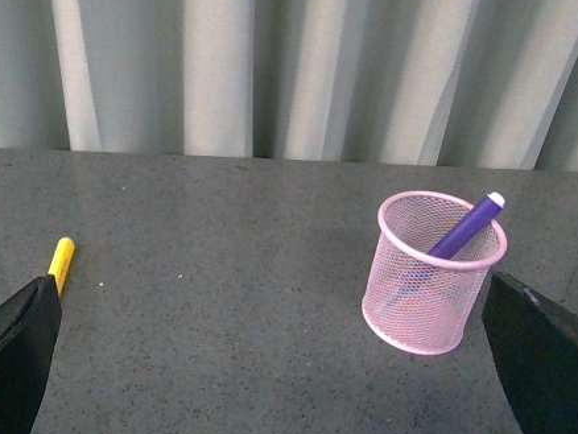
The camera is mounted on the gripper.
[request] For the fingers to point straight at the pink cup, how much horizontal and vertical travel is needed, in meters?
[reply] right: 0.137 / down: 0.195
[request] Does the purple pen lie left or right of the jaws?
[reply] right
[request] Give the depth of the pink cup relative to the camera. In meters, please.
[reply] 0.381
